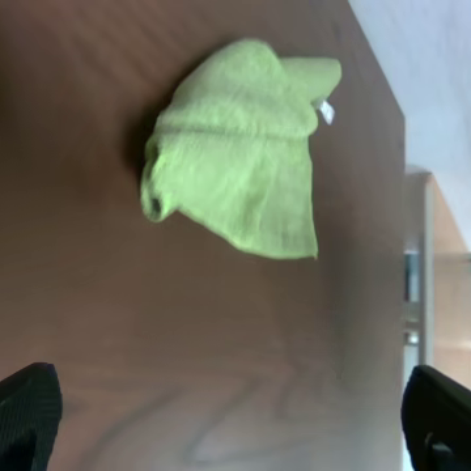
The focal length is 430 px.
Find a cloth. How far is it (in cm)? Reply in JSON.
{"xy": [229, 164], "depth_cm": 30.1}
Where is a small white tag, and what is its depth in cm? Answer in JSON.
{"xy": [331, 117], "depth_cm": 55.9}
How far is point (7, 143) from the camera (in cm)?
19.4
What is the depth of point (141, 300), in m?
0.264
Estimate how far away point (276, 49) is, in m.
0.430
